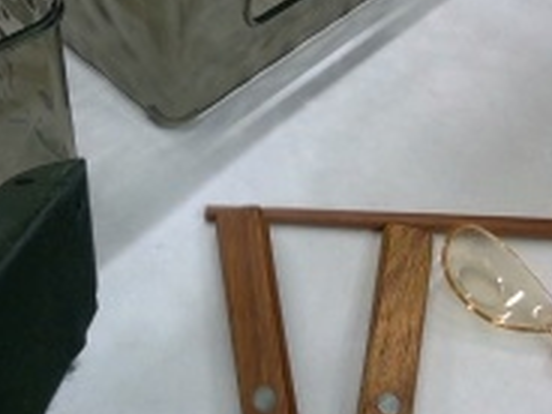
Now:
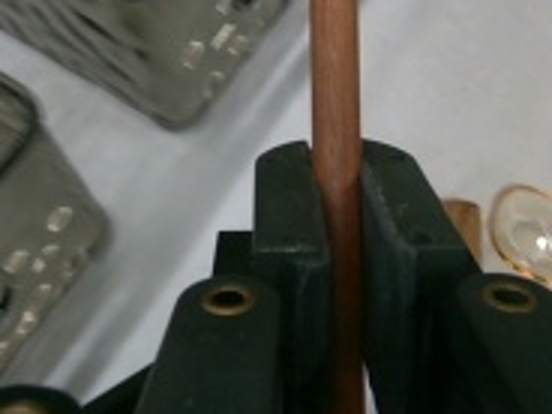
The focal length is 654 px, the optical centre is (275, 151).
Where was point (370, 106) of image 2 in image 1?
[348, 147]
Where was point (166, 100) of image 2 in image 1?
[166, 86]
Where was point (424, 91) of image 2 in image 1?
[399, 144]
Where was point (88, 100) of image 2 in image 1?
[89, 86]
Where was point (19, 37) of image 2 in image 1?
hidden
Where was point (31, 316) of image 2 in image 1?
out of view
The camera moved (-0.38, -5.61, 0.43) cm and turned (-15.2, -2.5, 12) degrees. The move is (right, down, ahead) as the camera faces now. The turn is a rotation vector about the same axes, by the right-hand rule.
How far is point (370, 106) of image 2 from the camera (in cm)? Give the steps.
In image 1: (348, 147)
Lens distortion: small
With the camera's turn undone = (348, 147) rotated by (15.2, 2.5, -12) degrees = (359, -50)
Shift in y = -50 - 106 = -156 px
Pixels from centre = -50 - 151 = -201 px
Depth = (focal length * move down - pixels from centre * move ahead) / shift = (654 * (-5.61) - (-201) * 0.43) / (-156) = (-3668.94 - (-86.43)) / (-156) = -3582.51 / (-156) = 23.0 cm
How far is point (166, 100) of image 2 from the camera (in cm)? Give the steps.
In image 1: (166, 86)
Lens distortion: small
With the camera's turn undone = (166, 86) rotated by (15.2, 2.5, -12) degrees = (159, -73)
Shift in y = -73 - 100 = -173 px
Pixels from centre = -73 - 151 = -224 px
Depth = (focal length * move down - pixels from centre * move ahead) / shift = (654 * (-5.61) - (-224) * 0.43) / (-173) = (-3668.94 - (-96.32)) / (-173) = -3572.62 / (-173) = 20.7 cm
